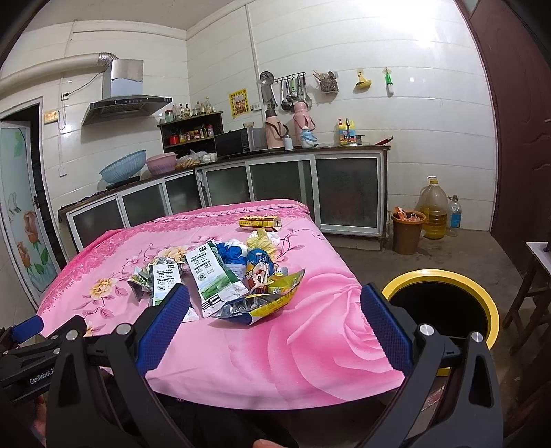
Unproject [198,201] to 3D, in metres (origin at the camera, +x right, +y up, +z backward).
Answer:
(-0.831, 0.243, -2.172)

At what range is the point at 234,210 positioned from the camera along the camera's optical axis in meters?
0.87

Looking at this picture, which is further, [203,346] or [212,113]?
[212,113]

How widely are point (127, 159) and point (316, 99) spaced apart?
5.973 ft

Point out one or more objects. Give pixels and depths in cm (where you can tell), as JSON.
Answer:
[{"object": "crumpled yellow-and-blue foil wrapper", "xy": [265, 299], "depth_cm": 26.8}, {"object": "brown bucket", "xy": [407, 231], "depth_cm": 124.5}, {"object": "blue cartoon packet", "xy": [260, 267], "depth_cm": 35.6}, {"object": "yellow box", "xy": [260, 222]}, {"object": "pink flowered tablecloth", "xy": [310, 348], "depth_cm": 22.5}, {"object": "oil jug", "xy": [434, 210], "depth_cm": 137.4}]

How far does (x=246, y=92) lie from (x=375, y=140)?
1489 mm

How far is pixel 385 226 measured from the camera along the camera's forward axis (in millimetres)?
1335

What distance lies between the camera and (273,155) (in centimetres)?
155.9

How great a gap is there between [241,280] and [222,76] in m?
2.66

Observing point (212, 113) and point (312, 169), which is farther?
point (212, 113)

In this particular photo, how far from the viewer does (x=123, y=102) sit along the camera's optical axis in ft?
4.27

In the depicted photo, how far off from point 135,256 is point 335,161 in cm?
128.7

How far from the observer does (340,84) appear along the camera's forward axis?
1566 mm

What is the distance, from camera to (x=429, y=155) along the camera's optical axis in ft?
4.63

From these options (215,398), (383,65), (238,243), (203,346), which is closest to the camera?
(215,398)

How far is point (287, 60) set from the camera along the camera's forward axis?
1.68 metres

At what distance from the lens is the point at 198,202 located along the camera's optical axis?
2.17 meters

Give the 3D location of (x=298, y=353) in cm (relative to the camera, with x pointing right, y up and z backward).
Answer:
(2.8, -15.7, -22.2)
